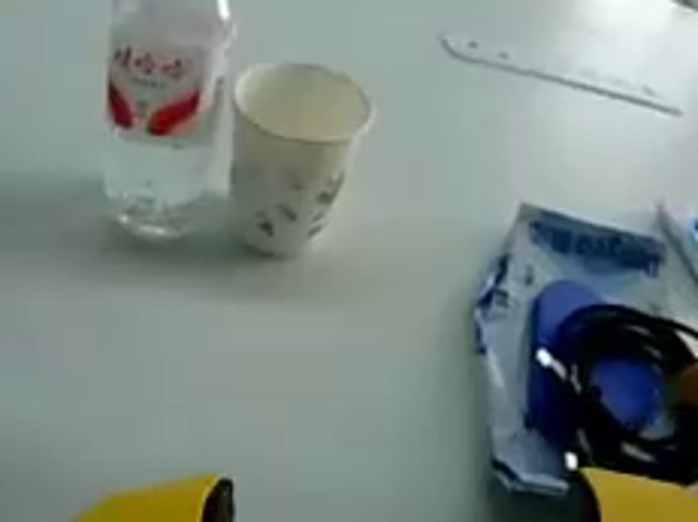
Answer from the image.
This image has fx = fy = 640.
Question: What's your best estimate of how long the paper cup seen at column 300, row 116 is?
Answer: Approx. 9.4 cm.

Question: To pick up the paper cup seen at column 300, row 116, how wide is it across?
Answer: Approx. 5.2 cm.

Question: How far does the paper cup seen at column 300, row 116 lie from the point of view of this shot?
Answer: Approx. 31.3 cm.

